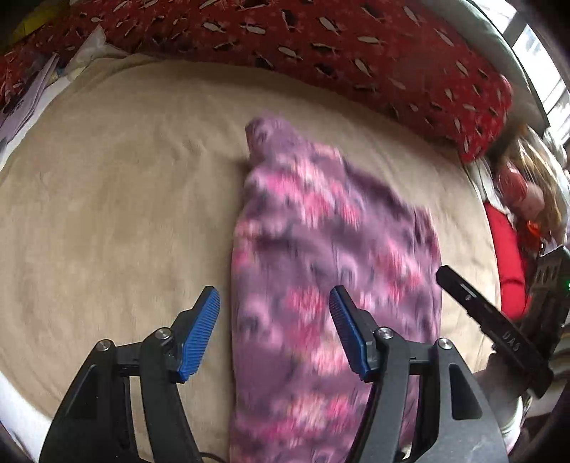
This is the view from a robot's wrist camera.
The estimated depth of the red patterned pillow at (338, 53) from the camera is 270 mm.
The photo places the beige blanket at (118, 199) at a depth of 169 mm.
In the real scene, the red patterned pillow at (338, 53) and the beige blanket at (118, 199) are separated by 391 mm, point to point.
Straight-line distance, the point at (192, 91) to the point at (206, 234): 231 mm.
